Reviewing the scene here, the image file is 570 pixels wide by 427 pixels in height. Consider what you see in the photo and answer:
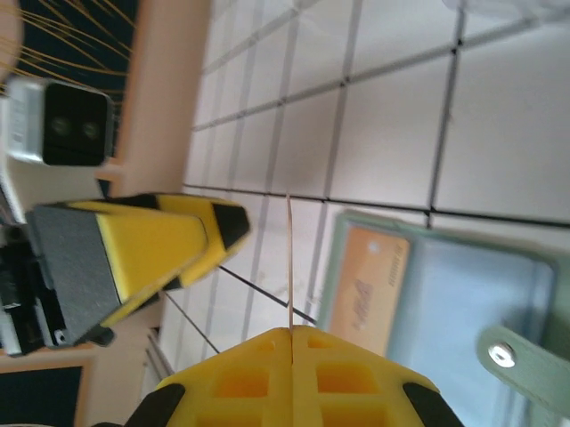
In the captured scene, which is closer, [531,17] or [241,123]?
[531,17]

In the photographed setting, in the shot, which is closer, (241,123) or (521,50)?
(521,50)

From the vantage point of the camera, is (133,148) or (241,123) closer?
(241,123)

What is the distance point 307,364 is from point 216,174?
1.499ft

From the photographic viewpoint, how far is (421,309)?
198 mm

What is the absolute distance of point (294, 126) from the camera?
35.0 centimetres

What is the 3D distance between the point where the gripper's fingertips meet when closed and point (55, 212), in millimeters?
109

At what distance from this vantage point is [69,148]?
0.601ft

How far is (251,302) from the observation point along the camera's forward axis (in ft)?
1.240

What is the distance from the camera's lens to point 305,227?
0.314 meters

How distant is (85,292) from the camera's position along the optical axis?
138 mm

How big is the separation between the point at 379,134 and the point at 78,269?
0.673 ft

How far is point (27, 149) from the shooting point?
17.2cm

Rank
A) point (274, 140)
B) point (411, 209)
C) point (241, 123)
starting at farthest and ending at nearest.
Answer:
point (241, 123), point (274, 140), point (411, 209)

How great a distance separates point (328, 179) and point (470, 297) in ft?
0.495

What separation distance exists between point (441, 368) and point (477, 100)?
14.8cm

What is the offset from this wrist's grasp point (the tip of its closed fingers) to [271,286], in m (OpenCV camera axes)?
(-0.015, 0.035, 0.256)

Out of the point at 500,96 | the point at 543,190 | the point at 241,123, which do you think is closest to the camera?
the point at 543,190

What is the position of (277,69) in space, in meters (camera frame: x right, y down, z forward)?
(-0.008, -0.166, 0.395)

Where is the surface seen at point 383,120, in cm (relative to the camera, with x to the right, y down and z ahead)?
(7.1, -6.9, 25.1)

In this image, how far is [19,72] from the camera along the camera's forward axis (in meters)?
0.555

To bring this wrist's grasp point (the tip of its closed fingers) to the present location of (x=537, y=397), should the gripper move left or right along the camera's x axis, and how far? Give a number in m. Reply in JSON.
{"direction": "right", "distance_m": 0.101}

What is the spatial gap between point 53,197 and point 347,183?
195mm

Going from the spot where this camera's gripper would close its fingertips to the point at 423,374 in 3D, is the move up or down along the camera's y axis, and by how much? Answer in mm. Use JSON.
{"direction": "down", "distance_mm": 52}

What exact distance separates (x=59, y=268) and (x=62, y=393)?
65.7cm

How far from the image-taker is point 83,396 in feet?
2.145

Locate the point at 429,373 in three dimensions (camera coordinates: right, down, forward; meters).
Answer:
(0.079, 0.085, 0.189)
